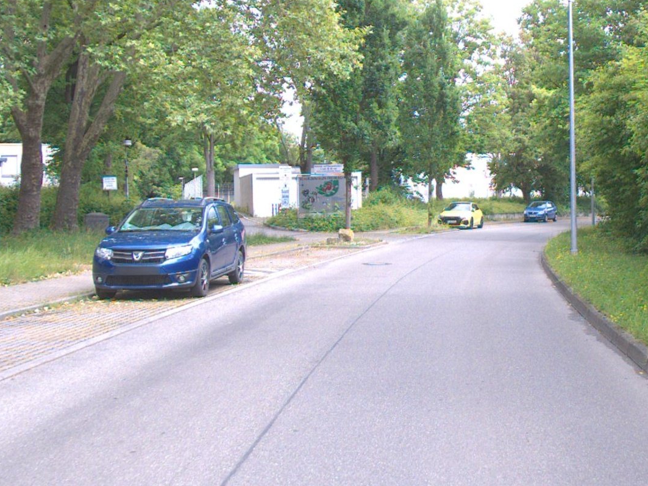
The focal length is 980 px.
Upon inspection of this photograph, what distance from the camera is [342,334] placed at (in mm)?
11881

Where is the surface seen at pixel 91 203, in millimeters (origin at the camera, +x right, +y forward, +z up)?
(-9279, 40613, 1547)

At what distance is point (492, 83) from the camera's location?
66.7 m

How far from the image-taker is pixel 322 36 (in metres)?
26.1

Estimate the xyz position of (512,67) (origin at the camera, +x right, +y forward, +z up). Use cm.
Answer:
(1479, 7607, 1311)

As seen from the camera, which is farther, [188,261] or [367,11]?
[367,11]

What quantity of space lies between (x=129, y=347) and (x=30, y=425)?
366 centimetres

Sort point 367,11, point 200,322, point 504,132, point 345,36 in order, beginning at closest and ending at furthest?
1. point 200,322
2. point 345,36
3. point 367,11
4. point 504,132

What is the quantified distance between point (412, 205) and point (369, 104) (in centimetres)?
2418

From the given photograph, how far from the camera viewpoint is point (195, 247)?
15698 mm

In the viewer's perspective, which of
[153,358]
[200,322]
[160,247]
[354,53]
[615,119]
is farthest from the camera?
[354,53]

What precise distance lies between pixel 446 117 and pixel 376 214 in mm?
6487

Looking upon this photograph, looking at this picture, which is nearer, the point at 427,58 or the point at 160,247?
the point at 160,247

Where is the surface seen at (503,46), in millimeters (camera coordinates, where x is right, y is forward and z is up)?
(14338, 77380, 15047)

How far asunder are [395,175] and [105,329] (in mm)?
58832

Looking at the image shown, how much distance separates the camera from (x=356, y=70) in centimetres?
3364

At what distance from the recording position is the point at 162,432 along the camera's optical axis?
6.98 meters

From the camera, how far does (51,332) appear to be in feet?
39.9

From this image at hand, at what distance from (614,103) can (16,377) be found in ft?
59.6

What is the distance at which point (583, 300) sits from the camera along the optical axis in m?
14.2

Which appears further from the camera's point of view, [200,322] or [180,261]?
[180,261]

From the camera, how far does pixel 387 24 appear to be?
112 feet

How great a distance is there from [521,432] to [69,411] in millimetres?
3450
